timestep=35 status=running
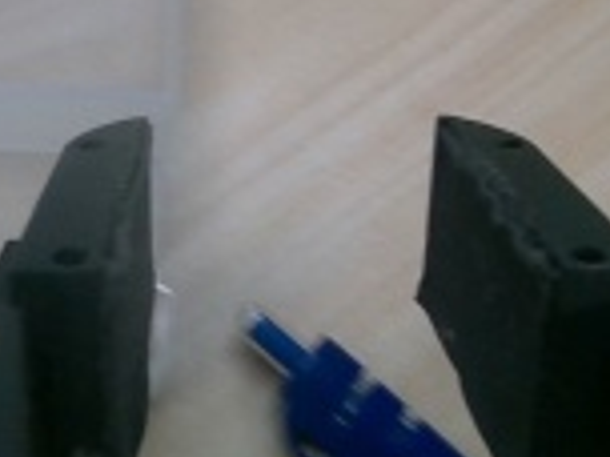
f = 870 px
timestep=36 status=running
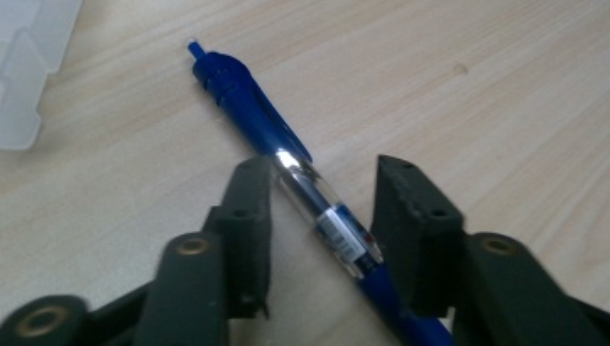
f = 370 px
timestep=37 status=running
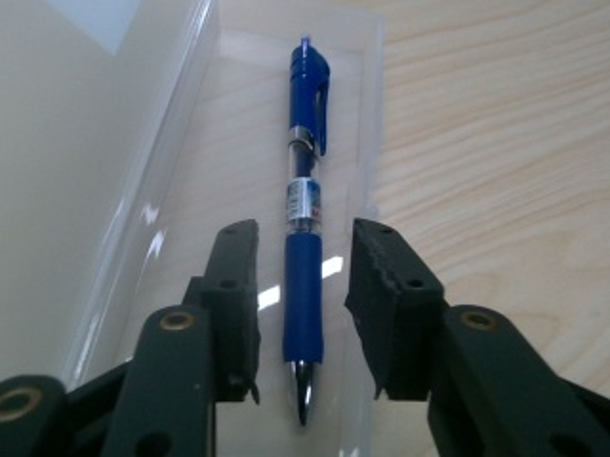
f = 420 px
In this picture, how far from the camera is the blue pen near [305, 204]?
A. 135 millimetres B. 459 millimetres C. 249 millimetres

A

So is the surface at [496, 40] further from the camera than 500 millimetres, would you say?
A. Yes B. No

B

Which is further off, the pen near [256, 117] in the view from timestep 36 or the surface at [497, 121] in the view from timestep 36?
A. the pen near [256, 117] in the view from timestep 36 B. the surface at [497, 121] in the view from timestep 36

B

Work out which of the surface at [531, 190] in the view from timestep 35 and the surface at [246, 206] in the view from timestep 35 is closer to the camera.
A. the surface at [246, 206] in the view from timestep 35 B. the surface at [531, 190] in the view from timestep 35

B

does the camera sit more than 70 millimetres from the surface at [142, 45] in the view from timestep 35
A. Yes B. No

A

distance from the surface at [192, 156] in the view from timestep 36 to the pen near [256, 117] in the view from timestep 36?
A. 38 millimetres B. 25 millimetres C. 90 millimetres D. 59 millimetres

B

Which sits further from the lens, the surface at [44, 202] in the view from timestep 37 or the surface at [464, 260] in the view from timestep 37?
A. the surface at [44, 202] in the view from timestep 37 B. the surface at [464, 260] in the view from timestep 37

B

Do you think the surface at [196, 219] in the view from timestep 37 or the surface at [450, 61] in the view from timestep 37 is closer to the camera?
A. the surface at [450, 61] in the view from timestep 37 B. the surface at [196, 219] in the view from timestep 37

B

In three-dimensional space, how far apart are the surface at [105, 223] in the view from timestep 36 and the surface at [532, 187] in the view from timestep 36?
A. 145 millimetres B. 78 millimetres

A

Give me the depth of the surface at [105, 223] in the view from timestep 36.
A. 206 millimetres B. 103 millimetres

B

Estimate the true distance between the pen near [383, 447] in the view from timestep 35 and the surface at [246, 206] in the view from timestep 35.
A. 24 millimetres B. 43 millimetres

B

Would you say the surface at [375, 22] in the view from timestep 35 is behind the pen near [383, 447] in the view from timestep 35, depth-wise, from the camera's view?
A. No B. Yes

B

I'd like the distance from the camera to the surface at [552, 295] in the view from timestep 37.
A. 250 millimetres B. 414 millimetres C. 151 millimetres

C

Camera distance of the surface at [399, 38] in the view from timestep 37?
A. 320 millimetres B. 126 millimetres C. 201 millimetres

C

